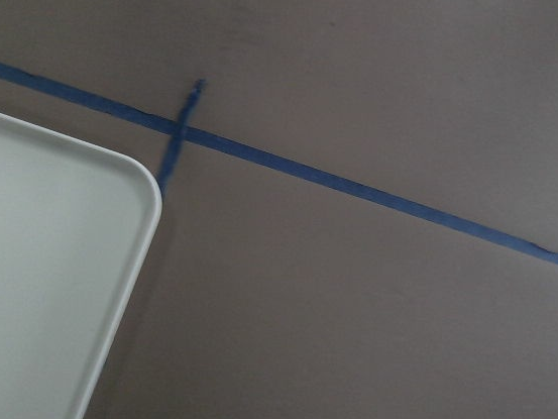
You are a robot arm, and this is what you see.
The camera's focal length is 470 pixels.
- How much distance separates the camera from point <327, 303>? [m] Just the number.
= 0.345
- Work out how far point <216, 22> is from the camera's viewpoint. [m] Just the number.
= 0.337
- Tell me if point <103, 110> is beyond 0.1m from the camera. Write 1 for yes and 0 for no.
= 1
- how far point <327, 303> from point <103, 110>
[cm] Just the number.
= 20.6
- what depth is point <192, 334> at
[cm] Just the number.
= 32.7
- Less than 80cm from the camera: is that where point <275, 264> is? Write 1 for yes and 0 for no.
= 1
